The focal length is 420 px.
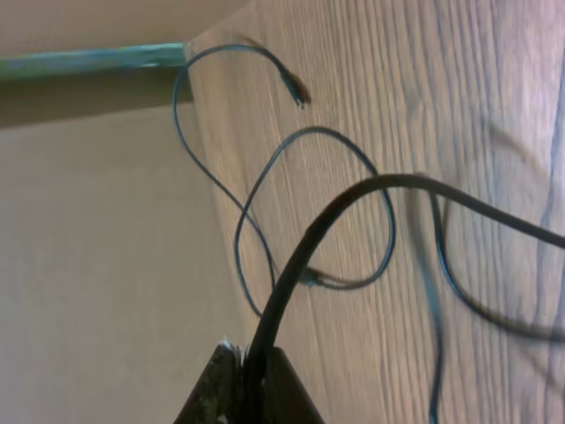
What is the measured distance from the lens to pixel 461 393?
0.299m

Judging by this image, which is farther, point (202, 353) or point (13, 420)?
point (202, 353)

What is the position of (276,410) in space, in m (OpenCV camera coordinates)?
(-0.001, 0.031, 0.064)

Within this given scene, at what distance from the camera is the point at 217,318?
1.844 feet

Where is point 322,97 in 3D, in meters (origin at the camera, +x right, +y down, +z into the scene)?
(0.031, -0.092, 0.336)

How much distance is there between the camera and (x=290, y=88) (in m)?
0.360

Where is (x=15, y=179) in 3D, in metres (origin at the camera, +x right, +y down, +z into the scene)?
(-0.272, -0.033, 0.406)

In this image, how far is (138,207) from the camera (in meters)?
0.486

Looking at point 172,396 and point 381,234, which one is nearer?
point 381,234

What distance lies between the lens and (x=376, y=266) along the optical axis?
1.096 feet

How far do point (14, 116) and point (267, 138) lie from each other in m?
0.256

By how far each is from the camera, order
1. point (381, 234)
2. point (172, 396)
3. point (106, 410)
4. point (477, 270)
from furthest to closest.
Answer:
point (172, 396)
point (106, 410)
point (381, 234)
point (477, 270)

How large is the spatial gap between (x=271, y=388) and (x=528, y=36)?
0.222 meters

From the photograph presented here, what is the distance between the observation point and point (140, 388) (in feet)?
1.652

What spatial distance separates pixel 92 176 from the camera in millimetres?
453

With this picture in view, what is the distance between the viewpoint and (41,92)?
0.415 metres

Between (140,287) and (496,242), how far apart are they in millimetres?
394

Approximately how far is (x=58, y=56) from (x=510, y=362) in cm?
47.9

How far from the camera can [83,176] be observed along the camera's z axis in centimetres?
44.7

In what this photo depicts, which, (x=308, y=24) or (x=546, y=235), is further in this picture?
(x=308, y=24)

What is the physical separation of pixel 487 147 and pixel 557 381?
5.50 inches

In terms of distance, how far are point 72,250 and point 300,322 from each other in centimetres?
26.3

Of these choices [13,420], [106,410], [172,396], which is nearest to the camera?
[13,420]
